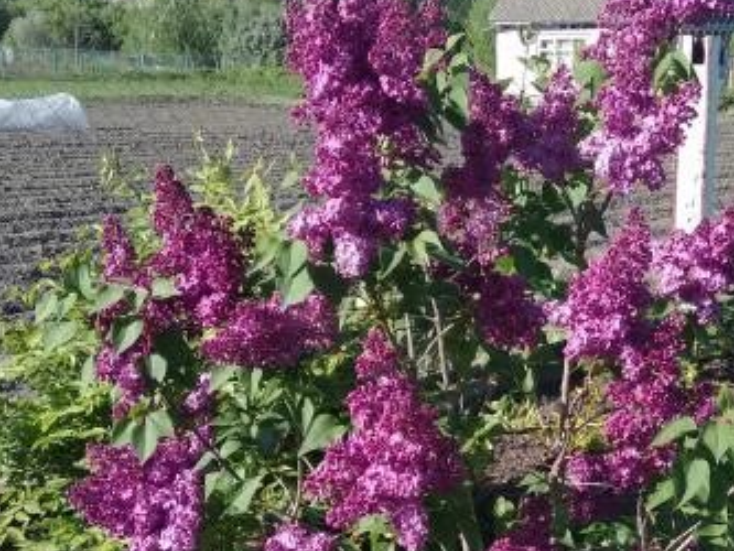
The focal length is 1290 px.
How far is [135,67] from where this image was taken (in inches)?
922

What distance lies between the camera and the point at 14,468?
3951mm

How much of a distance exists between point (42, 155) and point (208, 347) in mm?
22506

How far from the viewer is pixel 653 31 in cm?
222

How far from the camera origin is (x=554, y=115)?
217 centimetres

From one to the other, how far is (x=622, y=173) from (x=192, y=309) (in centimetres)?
75

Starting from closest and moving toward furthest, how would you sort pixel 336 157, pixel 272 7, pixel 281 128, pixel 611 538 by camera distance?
pixel 336 157 < pixel 611 538 < pixel 272 7 < pixel 281 128

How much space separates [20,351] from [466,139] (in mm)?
2400

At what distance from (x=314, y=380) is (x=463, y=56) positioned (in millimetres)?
609

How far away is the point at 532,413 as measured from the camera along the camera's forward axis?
2.91 m

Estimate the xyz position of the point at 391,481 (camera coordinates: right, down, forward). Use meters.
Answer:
(0.03, 0.29, 1.82)

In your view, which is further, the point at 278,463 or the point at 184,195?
the point at 278,463

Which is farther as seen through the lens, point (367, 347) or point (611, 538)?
point (611, 538)

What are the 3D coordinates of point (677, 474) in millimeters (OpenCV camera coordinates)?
(483, 308, 1955)

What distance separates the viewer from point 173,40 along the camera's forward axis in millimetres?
20211

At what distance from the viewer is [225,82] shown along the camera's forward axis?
23.1 meters

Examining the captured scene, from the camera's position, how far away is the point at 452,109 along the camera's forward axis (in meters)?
2.02

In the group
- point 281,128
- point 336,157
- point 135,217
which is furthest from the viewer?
point 281,128

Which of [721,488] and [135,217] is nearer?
[721,488]

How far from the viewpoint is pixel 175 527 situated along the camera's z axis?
196 centimetres

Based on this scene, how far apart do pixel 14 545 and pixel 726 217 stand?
3.06 meters

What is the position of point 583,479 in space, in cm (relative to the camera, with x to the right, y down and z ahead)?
(39, 37, 230)

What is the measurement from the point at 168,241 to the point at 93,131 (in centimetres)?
2811
